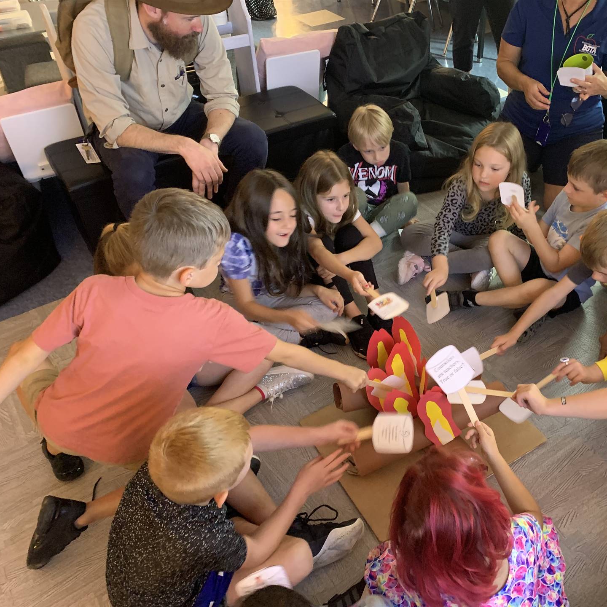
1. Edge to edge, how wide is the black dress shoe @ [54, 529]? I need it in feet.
0.3 feet
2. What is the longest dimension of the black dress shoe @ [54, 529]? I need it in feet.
0.6 feet
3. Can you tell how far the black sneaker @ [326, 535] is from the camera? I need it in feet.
5.4 feet
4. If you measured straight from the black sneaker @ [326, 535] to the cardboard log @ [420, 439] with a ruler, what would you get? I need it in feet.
1.1 feet
